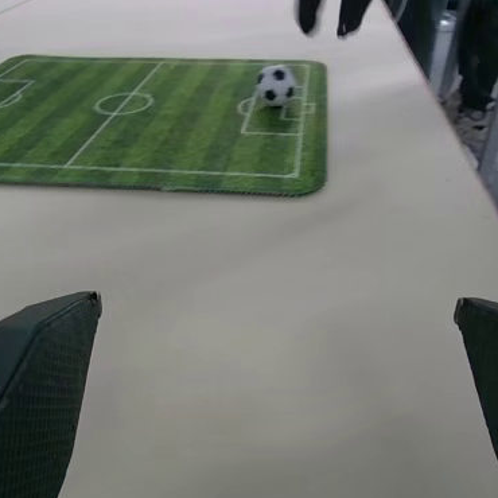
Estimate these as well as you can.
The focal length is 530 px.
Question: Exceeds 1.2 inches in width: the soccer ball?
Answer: no

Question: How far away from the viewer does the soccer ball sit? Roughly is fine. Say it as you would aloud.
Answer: eleven inches

